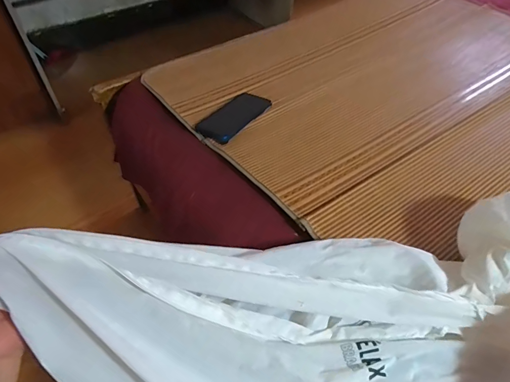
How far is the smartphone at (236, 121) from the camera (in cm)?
70.7
